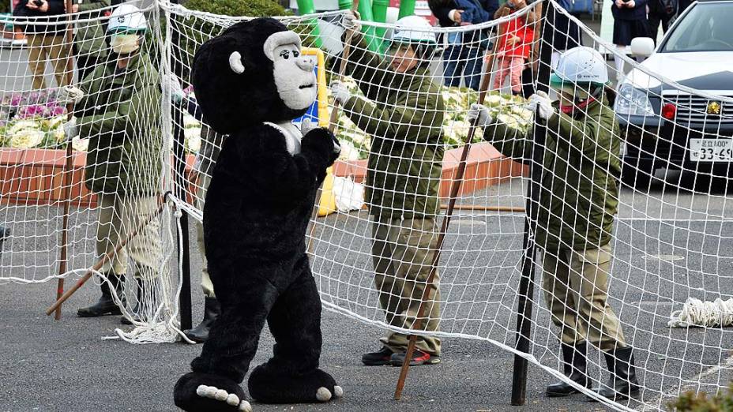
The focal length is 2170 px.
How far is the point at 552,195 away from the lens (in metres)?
10.7

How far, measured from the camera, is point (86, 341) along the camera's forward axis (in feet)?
42.4

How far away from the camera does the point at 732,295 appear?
1427 centimetres

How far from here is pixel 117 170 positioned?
45.9ft

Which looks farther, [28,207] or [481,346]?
[28,207]

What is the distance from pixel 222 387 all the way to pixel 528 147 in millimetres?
2026

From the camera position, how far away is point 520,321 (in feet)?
33.7

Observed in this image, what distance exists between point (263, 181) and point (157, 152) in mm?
3686

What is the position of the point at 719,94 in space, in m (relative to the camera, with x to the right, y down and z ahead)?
(3.40, -1.07, 20.81)

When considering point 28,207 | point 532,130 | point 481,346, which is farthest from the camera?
point 28,207

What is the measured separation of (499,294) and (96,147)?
116 inches

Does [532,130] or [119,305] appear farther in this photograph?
[119,305]

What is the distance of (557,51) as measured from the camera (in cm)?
1049

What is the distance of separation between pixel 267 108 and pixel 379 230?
7.40ft

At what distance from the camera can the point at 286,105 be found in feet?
33.4

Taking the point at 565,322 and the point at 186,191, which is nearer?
the point at 565,322

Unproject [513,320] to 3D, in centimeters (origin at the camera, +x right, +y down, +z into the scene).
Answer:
(94, 73, 1385)

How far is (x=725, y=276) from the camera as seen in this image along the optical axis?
14484 mm

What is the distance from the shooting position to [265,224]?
9961mm

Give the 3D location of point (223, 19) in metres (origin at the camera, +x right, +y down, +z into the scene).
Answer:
(-0.82, -1.07, 12.41)

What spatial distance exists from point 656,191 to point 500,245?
186 inches

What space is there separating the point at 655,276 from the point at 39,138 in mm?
7230

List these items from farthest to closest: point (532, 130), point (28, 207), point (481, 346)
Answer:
point (28, 207) > point (481, 346) > point (532, 130)
